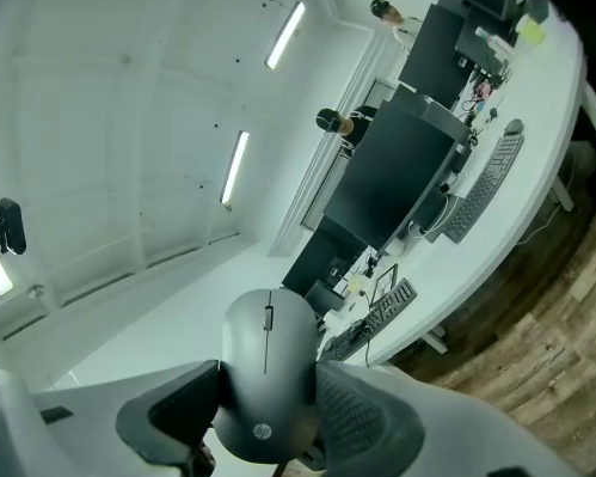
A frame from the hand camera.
[request] Find a mouse and give the pixel. (Use can't see it if it's out of view.)
[reply] 268,347
